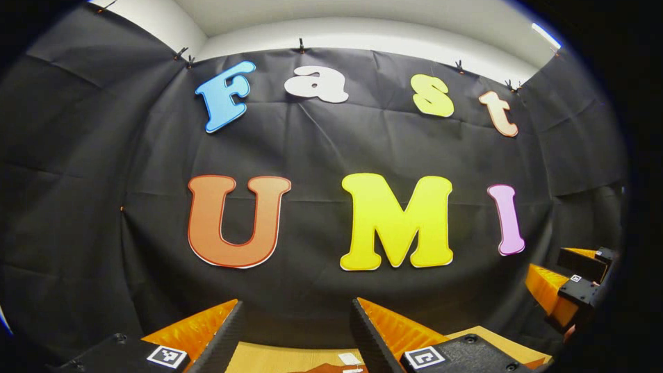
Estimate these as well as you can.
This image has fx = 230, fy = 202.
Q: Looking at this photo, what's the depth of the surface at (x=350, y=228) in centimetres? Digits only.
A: 63
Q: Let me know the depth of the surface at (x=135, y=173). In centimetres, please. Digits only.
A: 58
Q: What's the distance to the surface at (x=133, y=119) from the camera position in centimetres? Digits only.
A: 58
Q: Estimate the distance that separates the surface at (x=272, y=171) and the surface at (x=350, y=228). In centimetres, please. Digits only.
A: 31
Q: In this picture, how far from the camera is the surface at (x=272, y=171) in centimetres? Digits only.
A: 69
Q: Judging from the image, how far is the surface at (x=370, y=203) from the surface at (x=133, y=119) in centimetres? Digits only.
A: 97
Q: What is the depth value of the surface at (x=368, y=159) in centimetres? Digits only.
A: 70
